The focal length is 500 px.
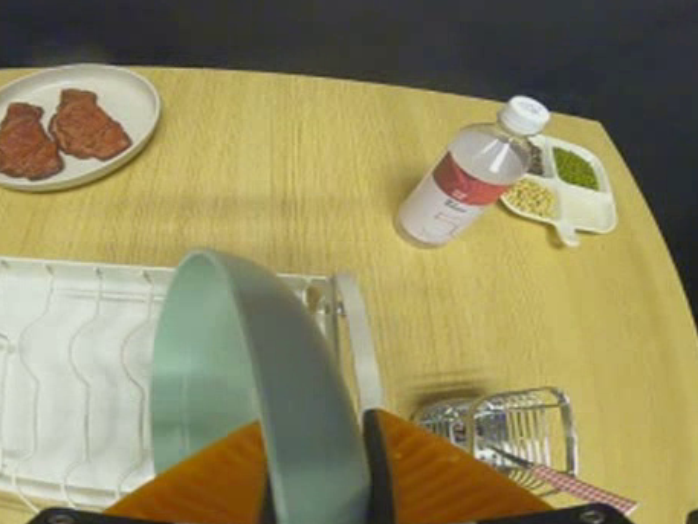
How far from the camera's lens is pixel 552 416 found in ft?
1.326

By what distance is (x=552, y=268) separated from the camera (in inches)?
18.76

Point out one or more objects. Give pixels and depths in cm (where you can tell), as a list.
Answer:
- water bottle (466, 177)
- pale green plate (254, 382)
- small wire basket (506, 430)
- red patterned handle (585, 488): 28.3 cm
- wooden table (272, 167): 44.8 cm

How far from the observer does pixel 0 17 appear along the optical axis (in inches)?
16.23

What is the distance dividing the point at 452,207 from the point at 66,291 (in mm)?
303

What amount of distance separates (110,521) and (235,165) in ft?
1.318

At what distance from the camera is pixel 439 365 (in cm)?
40.5

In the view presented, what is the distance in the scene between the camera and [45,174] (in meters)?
0.370

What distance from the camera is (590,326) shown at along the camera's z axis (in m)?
0.461

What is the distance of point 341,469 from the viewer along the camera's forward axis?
0.100 metres

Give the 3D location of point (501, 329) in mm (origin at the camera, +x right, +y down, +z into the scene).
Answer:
(138, 70, 434)

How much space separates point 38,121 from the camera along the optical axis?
0.389m

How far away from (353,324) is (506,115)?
18.4 centimetres

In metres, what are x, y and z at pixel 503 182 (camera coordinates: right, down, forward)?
(0.109, -0.063, 0.337)

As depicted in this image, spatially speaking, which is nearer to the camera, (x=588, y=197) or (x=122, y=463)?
(x=122, y=463)

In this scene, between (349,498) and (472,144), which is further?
(472,144)

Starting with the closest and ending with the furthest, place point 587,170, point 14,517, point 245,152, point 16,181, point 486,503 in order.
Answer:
point 486,503, point 14,517, point 16,181, point 245,152, point 587,170

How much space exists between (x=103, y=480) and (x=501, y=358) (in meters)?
0.341
